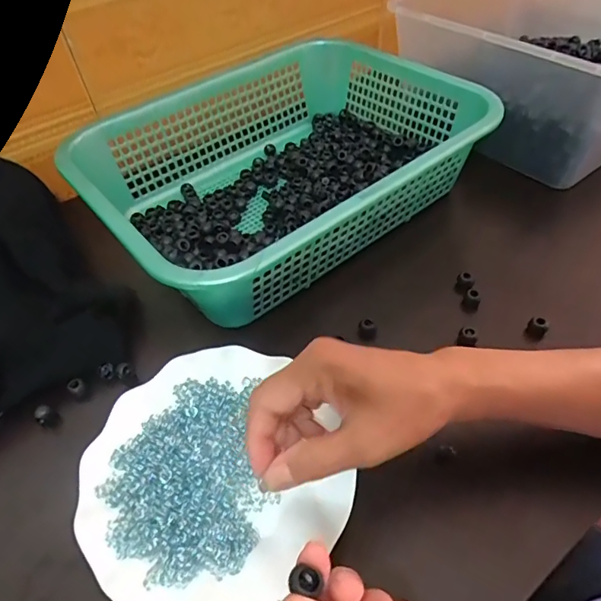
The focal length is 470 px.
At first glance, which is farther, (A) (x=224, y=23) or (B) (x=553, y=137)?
(A) (x=224, y=23)

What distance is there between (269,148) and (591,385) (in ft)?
1.485

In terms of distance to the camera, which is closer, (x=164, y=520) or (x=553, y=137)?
(x=164, y=520)

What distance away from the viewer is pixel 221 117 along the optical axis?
56.7 centimetres

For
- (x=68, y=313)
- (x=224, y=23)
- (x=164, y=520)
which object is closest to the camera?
(x=164, y=520)

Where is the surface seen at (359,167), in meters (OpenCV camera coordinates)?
(0.066, -0.149, 0.526)

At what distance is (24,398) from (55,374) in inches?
1.14

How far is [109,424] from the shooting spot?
1.128ft

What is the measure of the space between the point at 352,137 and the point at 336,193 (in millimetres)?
135

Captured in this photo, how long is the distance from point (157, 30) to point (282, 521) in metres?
0.527

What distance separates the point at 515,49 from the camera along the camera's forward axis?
1.480 feet

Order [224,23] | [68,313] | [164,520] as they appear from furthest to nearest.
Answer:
[224,23] → [68,313] → [164,520]

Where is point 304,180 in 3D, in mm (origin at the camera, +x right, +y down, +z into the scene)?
(5, -139, 543)

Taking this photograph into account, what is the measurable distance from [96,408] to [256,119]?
39.6cm

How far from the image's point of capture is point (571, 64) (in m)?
0.423

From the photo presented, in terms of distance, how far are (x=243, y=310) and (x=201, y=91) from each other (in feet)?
0.955

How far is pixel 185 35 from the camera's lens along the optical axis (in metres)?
0.551

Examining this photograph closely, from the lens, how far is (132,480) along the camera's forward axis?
0.321 metres

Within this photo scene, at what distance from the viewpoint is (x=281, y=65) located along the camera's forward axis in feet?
1.997

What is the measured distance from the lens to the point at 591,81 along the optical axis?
0.410 meters

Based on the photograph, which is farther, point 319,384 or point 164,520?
point 164,520

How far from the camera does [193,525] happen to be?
30.5cm

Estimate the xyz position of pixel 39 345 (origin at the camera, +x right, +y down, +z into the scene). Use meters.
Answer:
(-0.221, 0.038, 0.397)
